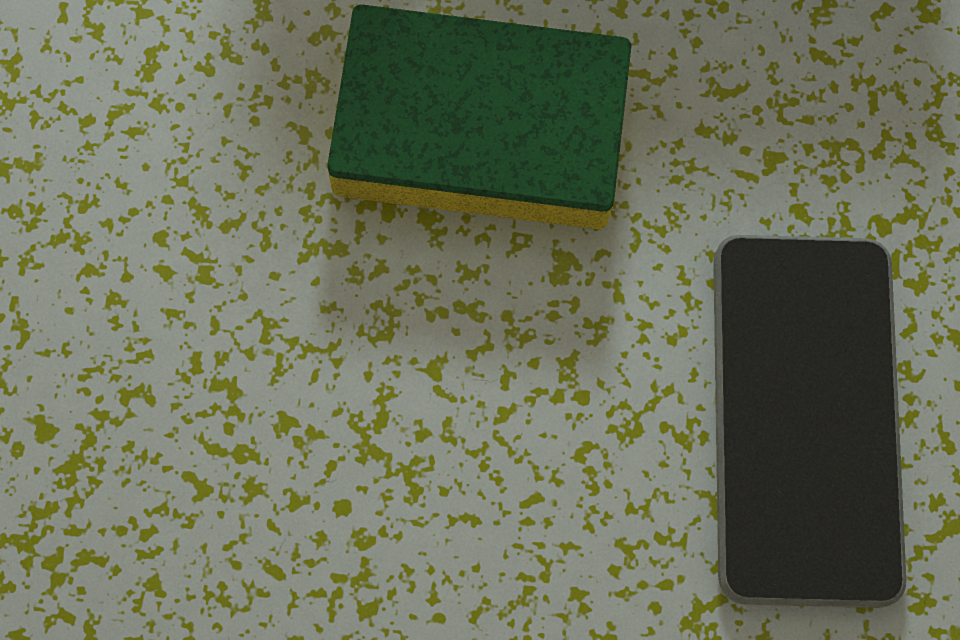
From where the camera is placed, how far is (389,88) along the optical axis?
0.658 metres

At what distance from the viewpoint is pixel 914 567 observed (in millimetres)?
640

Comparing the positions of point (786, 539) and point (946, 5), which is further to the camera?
point (946, 5)

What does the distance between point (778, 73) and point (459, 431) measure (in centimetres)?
20.3

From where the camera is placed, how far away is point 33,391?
2.138 ft

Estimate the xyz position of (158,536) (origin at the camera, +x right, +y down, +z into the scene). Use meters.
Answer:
(-0.123, 0.083, 0.637)

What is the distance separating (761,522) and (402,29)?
0.240 metres

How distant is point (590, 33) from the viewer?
2.189 feet

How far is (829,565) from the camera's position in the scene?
0.631 m

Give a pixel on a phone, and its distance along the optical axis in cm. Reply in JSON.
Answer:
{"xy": [807, 423], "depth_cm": 64.6}

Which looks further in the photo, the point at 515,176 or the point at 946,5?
the point at 946,5

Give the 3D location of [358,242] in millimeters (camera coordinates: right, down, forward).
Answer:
(-49, -31, 671)

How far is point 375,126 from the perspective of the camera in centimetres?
65.4

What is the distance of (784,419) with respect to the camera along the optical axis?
646 mm

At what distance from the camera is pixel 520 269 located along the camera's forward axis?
0.669 meters

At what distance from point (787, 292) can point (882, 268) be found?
0.131ft

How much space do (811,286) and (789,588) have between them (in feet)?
0.395
